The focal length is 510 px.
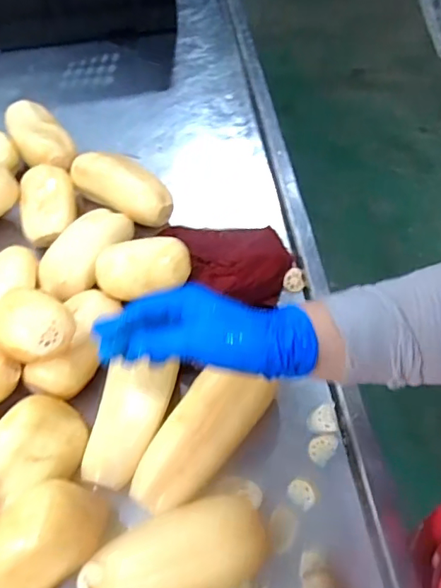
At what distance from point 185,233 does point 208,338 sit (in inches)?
11.87

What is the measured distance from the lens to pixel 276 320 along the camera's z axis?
40.8 centimetres

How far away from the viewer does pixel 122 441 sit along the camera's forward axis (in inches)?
18.81

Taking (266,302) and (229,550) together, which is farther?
(266,302)

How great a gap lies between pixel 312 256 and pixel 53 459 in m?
0.377

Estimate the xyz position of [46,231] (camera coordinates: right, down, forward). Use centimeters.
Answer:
(-22.3, -7.7, 63.0)

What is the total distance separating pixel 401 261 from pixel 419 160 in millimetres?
454

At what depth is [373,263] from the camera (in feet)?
5.801

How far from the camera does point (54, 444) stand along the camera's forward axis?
1.534ft

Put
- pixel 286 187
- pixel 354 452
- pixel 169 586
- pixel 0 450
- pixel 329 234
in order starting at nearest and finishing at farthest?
1. pixel 169 586
2. pixel 0 450
3. pixel 354 452
4. pixel 286 187
5. pixel 329 234

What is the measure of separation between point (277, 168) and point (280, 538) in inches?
18.92

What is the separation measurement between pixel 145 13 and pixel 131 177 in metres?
0.440

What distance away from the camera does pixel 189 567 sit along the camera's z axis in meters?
0.405

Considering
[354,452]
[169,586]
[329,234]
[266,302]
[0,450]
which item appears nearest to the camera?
[169,586]

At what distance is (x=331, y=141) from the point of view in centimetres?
200.8

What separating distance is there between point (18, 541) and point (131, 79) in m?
0.756

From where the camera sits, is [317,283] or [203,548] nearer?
[203,548]

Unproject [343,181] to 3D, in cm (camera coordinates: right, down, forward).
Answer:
(42.8, -39.2, 190.6)

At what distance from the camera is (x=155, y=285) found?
557mm

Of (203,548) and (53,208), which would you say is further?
(53,208)

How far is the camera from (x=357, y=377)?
1.372 ft

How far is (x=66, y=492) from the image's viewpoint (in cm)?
42.5

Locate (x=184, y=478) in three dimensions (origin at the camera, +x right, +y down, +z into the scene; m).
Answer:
(-0.035, 0.175, 0.472)
